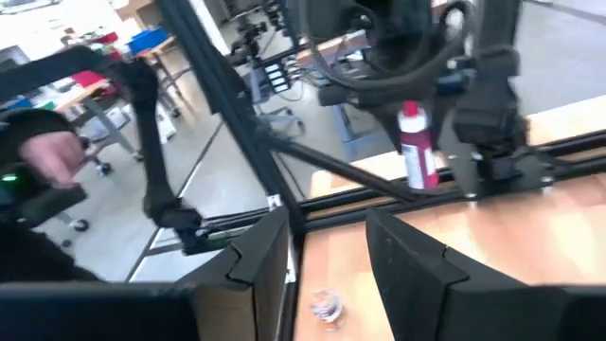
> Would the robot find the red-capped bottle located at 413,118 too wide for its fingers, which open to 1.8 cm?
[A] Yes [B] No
A
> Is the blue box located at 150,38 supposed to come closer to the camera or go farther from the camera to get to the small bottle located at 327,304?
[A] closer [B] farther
A
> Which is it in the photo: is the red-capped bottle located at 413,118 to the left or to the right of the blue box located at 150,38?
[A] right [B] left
A
